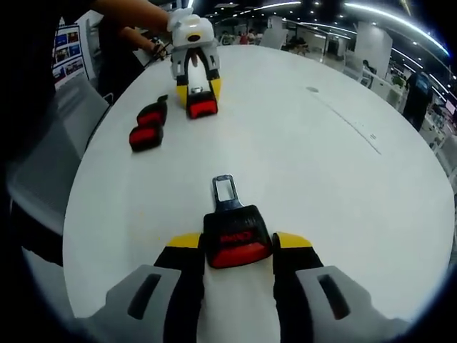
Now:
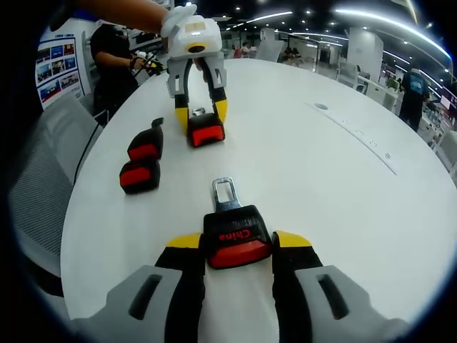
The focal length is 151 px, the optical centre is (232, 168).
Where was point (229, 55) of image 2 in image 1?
[235, 41]
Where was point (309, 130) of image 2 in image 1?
[293, 107]
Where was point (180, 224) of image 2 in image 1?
[174, 168]
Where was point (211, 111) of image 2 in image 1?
[208, 89]
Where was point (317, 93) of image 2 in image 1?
[311, 78]
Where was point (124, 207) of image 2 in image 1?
[131, 161]
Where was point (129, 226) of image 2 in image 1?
[133, 174]
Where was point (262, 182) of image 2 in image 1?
[242, 141]
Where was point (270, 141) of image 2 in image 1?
[256, 113]
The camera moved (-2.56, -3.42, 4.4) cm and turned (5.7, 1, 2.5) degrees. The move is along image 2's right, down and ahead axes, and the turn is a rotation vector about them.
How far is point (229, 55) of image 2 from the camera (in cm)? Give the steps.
Same point in image 1: (235, 41)
Lens distortion: too large to triangulate
Estimated depth ≈ 353.9 cm
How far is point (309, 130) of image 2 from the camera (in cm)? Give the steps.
Same point in image 1: (293, 107)
Lens distortion: too large to triangulate
Estimated depth ≈ 25.0 cm
